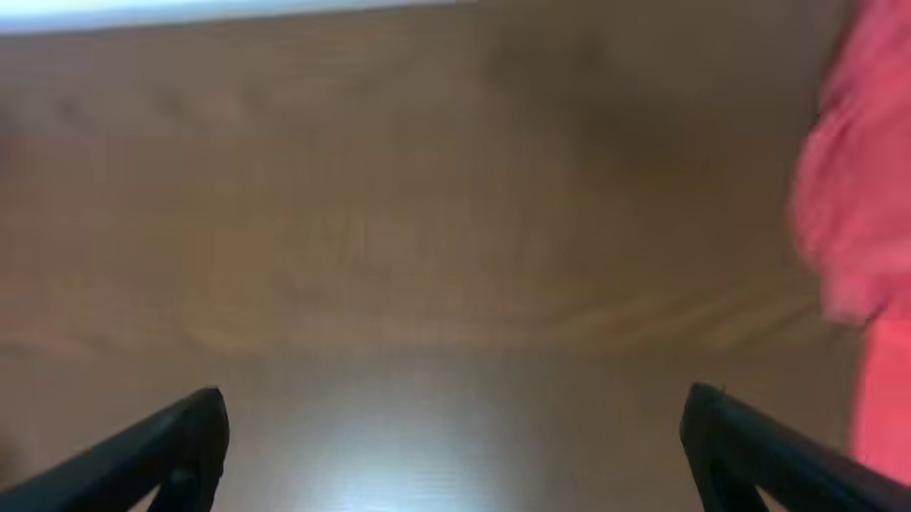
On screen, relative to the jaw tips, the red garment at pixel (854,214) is higher.
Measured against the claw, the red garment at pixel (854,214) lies right.
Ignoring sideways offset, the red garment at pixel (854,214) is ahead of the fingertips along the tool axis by 28.2 cm.
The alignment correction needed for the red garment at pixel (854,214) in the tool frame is 32.6 cm to the right and 5.3 cm down.
